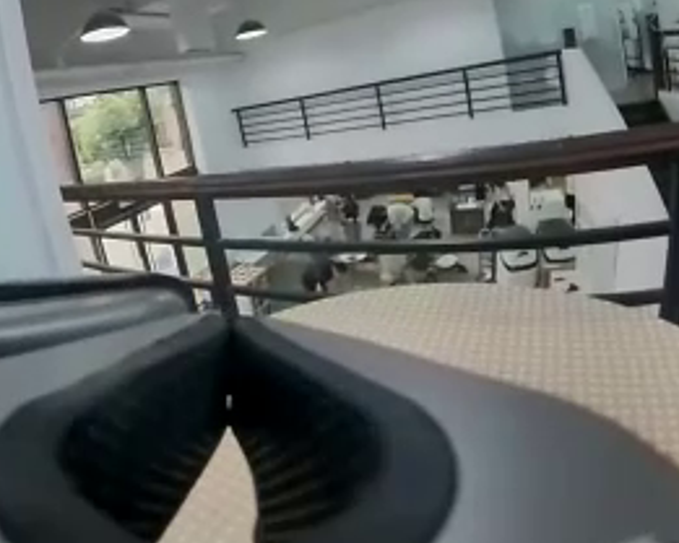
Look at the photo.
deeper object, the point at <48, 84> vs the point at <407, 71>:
the point at <407, 71>
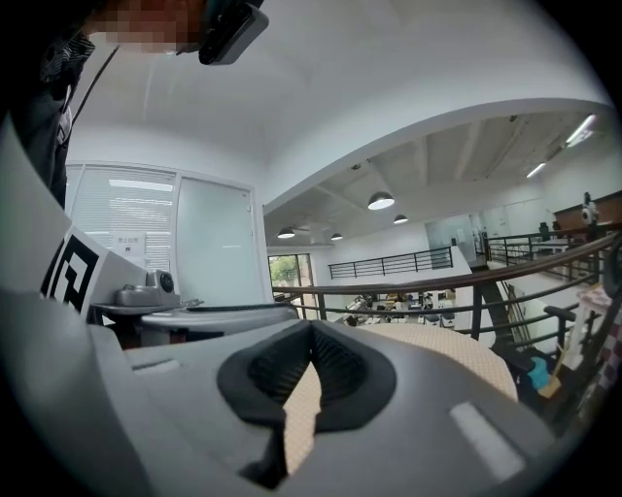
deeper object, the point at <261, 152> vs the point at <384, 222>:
the point at <384, 222>
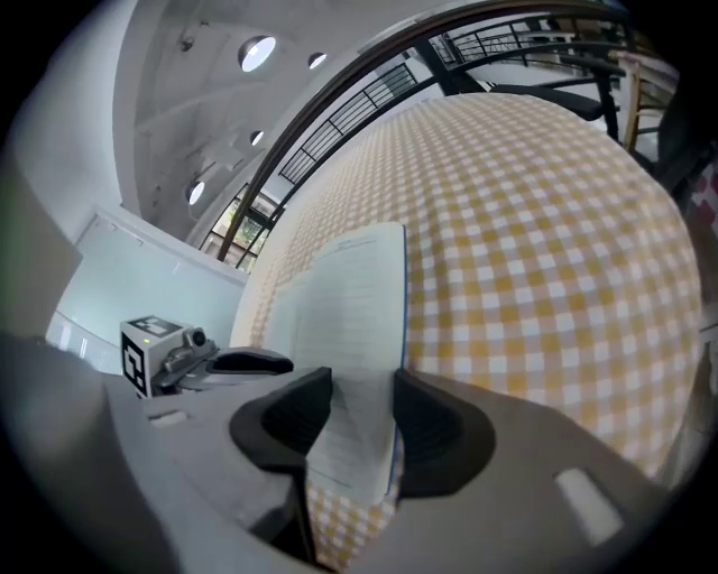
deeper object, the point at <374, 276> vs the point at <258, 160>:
the point at <258, 160>
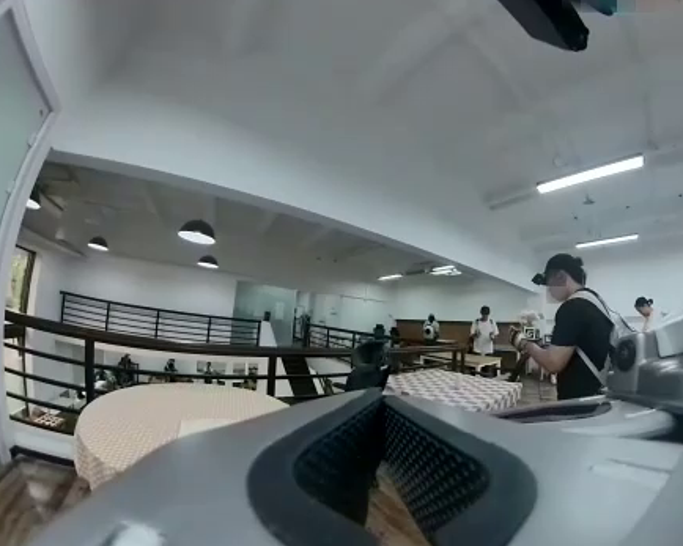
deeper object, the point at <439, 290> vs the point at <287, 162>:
the point at <439, 290>
